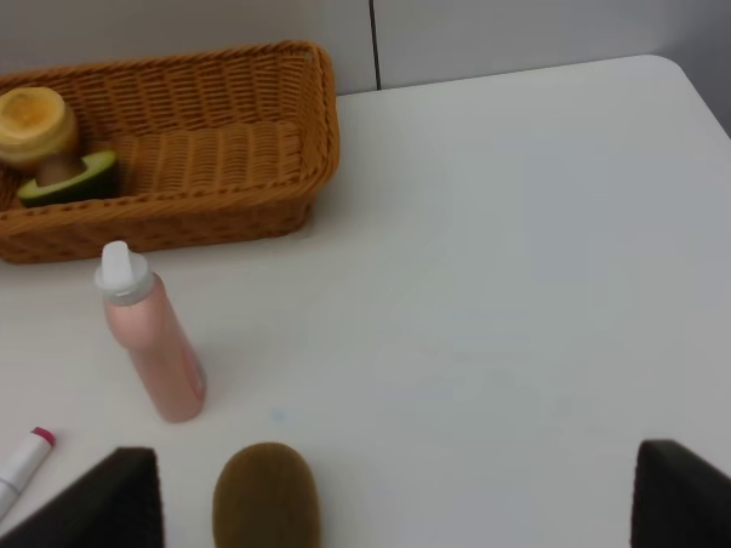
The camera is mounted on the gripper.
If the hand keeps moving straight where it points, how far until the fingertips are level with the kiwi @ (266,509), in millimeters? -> 199 mm ahead.
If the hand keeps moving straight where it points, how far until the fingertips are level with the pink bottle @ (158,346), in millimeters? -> 252 mm ahead.
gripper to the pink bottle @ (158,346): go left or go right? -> Looks like left.
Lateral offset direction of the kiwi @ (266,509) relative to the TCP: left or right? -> Looks like left.
